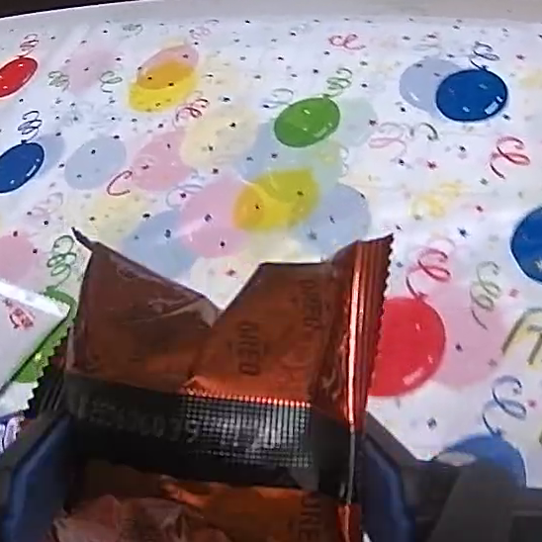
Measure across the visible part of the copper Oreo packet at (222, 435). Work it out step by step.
Actual size ≈ 4.8 cm
Opposite edges: (77, 433), (357, 438)
Size in the image = √((357 − 77)² + (438 − 433)²) = 280 px
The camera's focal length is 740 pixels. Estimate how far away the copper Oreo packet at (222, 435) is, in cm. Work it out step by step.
Distance = focal length × actual size ÷ size in the image = 740 × 4.8 ÷ 280 = 12.7 cm
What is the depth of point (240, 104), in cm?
44.2
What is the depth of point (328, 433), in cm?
11.8
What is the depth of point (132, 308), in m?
0.14
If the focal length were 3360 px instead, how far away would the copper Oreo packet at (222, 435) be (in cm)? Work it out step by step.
Distance = focal length × actual size ÷ size in the image = 3360 × 4.8 ÷ 280 = 57.6 cm
